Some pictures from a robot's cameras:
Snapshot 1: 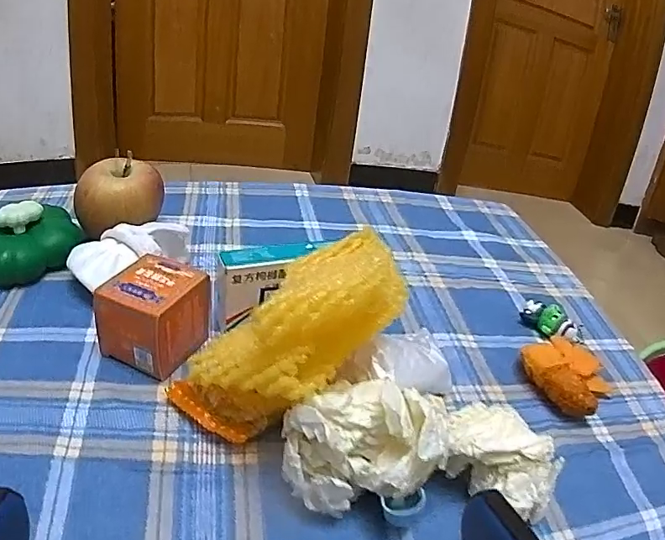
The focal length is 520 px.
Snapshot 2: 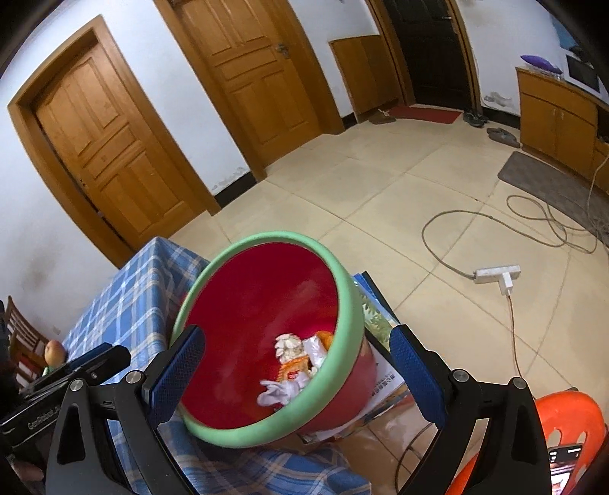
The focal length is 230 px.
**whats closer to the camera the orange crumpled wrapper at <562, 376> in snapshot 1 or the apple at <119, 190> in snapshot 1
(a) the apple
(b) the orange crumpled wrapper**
b

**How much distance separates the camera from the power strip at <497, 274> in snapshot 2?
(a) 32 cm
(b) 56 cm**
b

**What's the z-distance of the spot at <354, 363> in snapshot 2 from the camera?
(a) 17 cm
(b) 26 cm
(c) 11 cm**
a

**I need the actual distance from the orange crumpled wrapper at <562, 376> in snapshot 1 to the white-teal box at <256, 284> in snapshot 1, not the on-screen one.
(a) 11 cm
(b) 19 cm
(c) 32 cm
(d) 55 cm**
b

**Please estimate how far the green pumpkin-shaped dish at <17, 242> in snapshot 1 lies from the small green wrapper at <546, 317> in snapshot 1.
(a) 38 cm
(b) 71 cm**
a

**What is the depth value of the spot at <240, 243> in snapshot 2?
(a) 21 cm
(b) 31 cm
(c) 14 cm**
b

